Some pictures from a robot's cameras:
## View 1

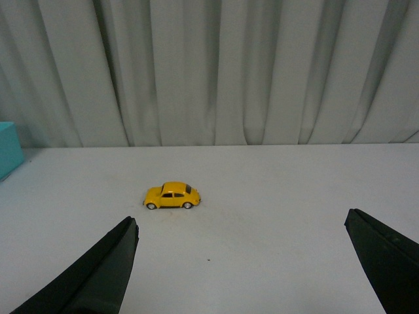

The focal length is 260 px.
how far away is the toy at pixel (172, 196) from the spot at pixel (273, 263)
around 0.201 m

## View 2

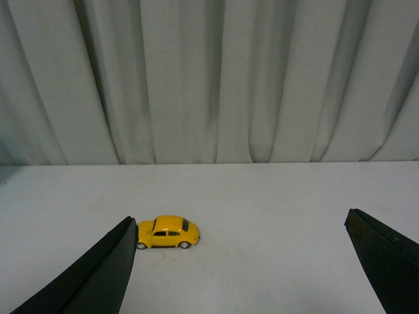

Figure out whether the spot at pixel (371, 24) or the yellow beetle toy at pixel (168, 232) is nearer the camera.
the yellow beetle toy at pixel (168, 232)

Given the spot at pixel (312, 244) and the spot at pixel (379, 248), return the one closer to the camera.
the spot at pixel (379, 248)

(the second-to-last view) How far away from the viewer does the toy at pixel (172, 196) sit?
around 0.468 m

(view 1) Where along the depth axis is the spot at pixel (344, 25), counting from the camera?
around 0.511 m

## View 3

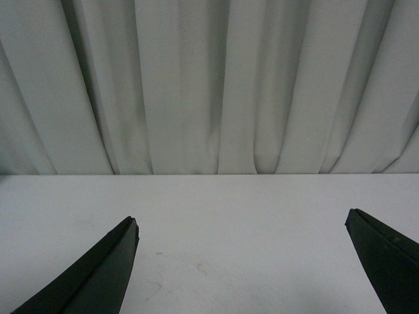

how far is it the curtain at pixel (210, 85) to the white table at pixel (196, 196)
around 0.217 m

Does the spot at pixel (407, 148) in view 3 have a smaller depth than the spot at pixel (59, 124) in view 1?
yep

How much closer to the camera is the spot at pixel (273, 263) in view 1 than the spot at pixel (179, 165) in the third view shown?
0.182 m

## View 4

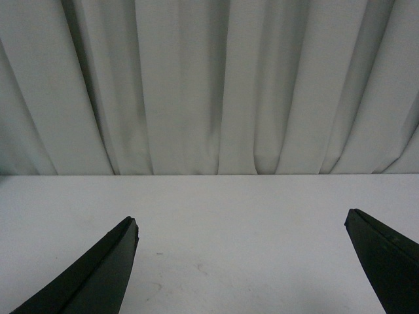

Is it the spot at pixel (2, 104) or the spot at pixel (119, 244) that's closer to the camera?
the spot at pixel (119, 244)

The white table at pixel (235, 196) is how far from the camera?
around 0.528 m

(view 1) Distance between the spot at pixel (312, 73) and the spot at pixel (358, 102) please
around 0.137 m

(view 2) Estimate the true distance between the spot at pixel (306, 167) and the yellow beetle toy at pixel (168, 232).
around 0.394 m

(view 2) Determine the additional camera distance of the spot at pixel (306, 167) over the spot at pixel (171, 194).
around 0.082 m

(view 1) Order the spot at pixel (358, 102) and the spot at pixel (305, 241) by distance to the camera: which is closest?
the spot at pixel (305, 241)

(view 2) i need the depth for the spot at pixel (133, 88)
around 0.481 m

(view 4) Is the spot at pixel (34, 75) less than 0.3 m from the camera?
nope

